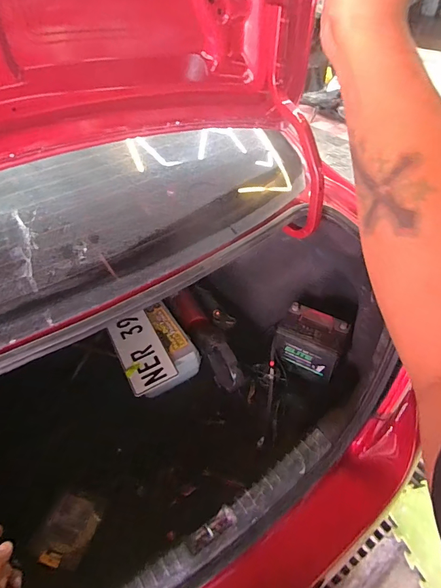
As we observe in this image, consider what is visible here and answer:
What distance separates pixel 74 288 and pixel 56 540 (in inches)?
28.75

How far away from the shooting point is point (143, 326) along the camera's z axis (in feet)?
4.058

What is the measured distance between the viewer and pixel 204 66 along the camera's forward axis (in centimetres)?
68.0

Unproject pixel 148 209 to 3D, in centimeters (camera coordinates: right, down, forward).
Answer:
(-13.9, -16.3, 71.7)

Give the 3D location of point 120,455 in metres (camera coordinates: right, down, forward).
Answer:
(-0.296, 0.479, 1.108)

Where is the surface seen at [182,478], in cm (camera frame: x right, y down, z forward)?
(-10.7, 52.4, 105.7)

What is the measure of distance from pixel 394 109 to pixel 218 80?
0.552 meters

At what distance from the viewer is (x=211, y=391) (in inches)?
47.37

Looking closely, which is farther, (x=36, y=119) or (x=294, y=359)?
(x=294, y=359)

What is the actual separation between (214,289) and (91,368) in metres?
0.510

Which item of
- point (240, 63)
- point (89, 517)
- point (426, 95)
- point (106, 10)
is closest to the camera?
point (426, 95)

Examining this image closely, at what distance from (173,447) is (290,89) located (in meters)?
1.001

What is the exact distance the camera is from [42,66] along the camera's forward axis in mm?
554

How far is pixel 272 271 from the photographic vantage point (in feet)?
4.195

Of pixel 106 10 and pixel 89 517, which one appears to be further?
pixel 89 517

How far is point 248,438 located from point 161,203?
730 millimetres

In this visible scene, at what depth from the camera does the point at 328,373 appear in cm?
111.6

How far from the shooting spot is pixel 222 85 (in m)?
0.718

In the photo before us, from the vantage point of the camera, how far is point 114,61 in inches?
24.12

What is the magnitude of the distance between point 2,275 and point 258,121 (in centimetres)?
60.7

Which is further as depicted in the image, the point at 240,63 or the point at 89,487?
the point at 89,487

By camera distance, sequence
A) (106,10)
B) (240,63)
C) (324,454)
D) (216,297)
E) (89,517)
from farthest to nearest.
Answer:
(216,297)
(89,517)
(324,454)
(240,63)
(106,10)

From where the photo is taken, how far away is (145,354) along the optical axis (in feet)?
3.848
